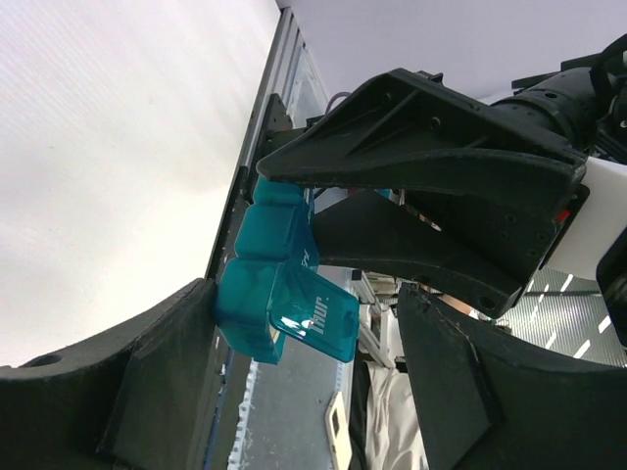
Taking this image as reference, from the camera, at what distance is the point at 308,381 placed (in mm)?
650

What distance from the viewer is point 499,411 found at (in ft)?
0.218

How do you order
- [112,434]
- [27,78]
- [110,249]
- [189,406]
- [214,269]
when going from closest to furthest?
[112,434] < [189,406] < [27,78] < [110,249] < [214,269]

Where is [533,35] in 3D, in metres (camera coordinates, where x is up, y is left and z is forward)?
(0.357, -0.388, 0.674)

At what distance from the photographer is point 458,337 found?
0.285ft

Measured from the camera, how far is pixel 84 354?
73 millimetres

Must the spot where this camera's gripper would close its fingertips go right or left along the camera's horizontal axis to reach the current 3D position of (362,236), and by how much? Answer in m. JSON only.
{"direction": "right", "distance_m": 0.029}

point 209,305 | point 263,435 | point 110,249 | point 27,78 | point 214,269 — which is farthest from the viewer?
point 263,435

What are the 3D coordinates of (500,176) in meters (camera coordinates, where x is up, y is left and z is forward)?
(0.022, -0.069, 0.142)

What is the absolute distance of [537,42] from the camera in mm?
684

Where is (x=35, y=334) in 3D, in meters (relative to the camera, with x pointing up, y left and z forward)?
(-0.062, 0.176, 0.240)

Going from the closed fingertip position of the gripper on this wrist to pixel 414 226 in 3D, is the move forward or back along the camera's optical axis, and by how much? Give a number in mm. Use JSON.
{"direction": "forward", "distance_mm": 57}

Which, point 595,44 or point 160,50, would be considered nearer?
point 160,50

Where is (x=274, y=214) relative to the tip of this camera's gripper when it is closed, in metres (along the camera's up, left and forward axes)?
(0.027, 0.013, 0.008)

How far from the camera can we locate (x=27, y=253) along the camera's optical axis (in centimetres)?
23.9

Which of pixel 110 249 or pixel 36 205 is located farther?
pixel 110 249

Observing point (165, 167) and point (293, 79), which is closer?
point (165, 167)

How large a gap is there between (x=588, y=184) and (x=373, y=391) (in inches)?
42.71

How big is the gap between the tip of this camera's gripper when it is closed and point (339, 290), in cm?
1.4

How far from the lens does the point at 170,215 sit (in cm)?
36.5

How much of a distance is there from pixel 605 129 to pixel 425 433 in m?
0.179

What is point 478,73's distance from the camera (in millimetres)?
752

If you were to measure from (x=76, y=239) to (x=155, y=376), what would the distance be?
0.747ft

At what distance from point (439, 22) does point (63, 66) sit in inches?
24.65

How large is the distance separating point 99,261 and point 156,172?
100 mm

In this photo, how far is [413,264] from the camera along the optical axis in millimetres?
190

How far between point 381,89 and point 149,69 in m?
0.261
